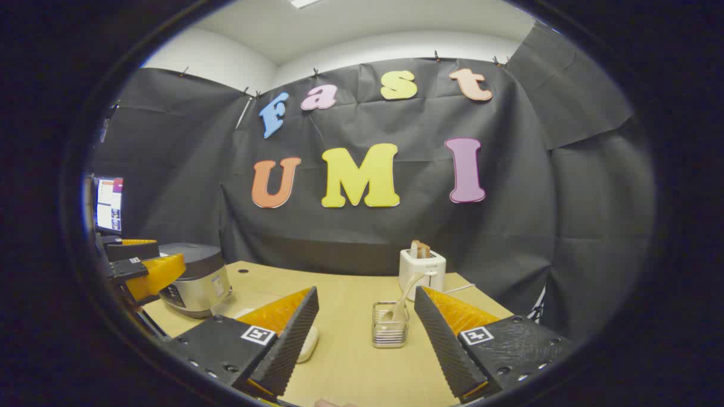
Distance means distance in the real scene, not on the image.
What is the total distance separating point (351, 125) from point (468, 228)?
79.1 centimetres

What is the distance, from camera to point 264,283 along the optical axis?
692mm

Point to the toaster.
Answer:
(423, 269)

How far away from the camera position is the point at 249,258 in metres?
1.008

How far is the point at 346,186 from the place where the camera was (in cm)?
89.6

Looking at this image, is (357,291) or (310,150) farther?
(310,150)

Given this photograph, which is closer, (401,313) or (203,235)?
(401,313)

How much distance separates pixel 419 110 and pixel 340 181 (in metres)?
0.557

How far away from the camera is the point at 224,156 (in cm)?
105.6

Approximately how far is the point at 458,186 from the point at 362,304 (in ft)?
2.085

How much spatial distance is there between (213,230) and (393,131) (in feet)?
4.039

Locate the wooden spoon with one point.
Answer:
(400, 302)

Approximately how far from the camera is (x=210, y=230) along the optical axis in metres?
0.954

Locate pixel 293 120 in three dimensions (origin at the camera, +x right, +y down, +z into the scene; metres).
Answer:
(-0.412, -0.586, 1.058)

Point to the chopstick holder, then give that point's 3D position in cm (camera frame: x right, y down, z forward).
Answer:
[390,326], at (5.6, 27.0, 31.2)

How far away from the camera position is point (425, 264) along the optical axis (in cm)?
55.1

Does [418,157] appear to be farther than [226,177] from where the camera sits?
No

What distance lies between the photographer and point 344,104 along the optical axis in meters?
0.977

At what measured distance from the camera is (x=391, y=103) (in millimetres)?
895

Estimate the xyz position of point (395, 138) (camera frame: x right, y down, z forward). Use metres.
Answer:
(0.154, -0.348, 0.865)
